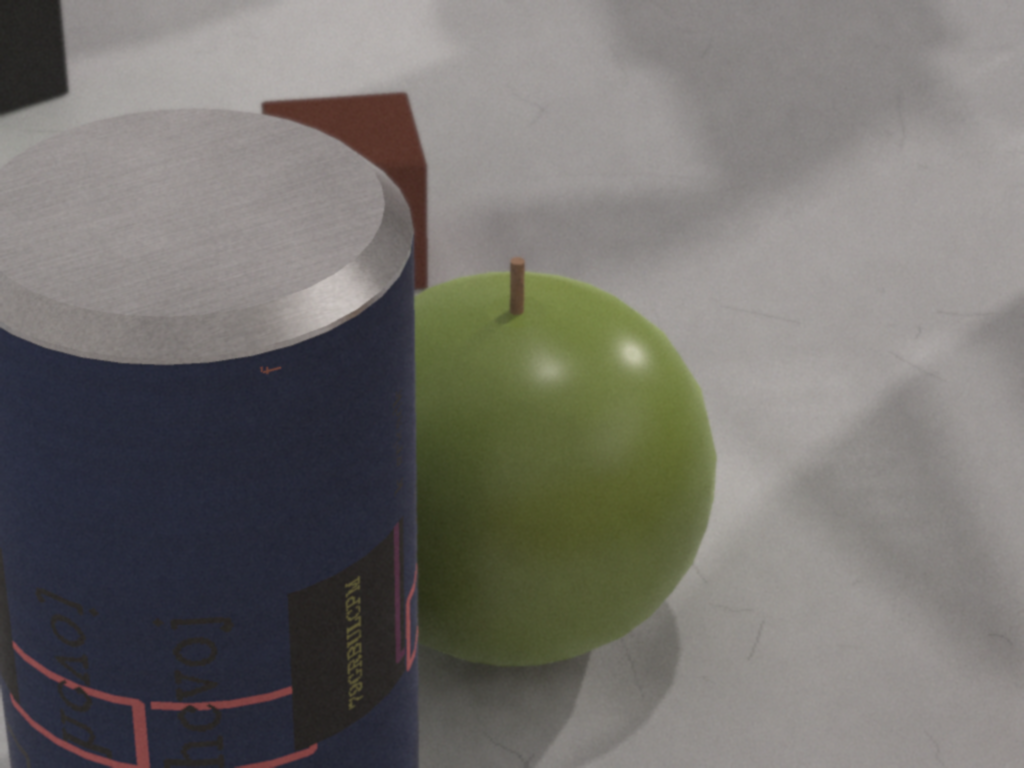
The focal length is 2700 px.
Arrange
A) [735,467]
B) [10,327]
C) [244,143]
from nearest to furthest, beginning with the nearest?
1. [10,327]
2. [244,143]
3. [735,467]

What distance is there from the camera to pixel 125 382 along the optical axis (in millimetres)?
361

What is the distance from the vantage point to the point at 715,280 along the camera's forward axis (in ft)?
1.965

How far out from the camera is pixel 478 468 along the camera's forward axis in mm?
448

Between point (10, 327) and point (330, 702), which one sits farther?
point (330, 702)

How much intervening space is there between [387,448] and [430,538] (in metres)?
0.066

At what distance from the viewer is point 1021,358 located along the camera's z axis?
1.885 ft

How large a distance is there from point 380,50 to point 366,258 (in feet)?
1.055

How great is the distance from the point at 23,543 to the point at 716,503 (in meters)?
0.181

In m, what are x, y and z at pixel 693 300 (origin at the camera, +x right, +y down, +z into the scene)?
(0.040, -0.018, 0.592)

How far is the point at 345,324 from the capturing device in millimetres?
369

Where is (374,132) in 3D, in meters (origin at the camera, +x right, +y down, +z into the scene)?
(-0.030, -0.054, 0.586)

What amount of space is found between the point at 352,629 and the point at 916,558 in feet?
0.511

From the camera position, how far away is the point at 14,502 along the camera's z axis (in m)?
0.384

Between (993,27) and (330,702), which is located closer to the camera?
(330,702)

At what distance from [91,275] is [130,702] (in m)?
0.066

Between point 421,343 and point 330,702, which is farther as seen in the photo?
point 421,343

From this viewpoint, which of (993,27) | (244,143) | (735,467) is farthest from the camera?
(993,27)

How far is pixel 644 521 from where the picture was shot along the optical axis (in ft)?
1.498

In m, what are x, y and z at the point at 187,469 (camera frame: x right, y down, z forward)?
(-0.044, 0.012, 0.369)

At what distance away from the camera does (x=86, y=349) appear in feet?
1.181

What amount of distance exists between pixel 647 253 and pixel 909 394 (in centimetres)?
7.6

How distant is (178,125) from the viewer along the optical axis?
40.3 cm
